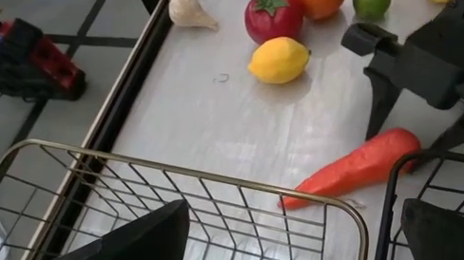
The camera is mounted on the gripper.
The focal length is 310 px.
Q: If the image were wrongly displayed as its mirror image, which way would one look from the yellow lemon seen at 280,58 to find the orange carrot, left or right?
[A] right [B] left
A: B
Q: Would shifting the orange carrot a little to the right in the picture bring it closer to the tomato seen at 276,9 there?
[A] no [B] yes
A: A
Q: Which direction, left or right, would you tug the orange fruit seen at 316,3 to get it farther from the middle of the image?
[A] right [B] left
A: A
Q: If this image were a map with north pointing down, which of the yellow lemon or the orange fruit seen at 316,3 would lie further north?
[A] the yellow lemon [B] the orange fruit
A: A
